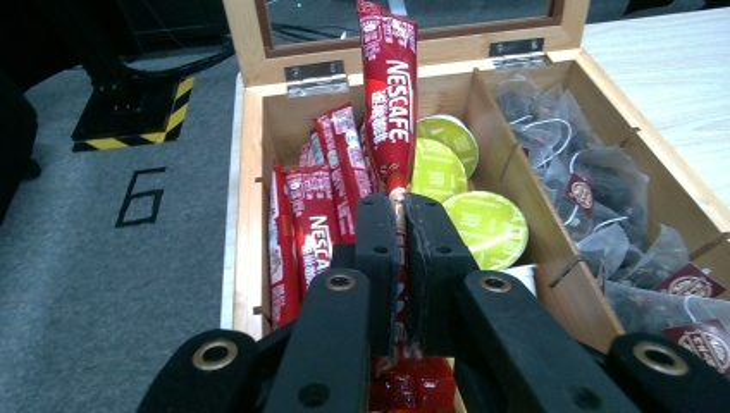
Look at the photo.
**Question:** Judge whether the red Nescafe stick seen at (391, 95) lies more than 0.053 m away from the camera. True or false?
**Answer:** true

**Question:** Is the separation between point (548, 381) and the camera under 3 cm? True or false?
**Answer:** false

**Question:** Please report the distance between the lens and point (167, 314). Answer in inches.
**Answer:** It's 34.7 in away.

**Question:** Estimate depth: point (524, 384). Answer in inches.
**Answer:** Approximately 2.0 in.

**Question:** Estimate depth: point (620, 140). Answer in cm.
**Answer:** Approximately 21.5 cm.

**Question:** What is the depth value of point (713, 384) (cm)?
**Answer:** Maybe 5.3 cm.

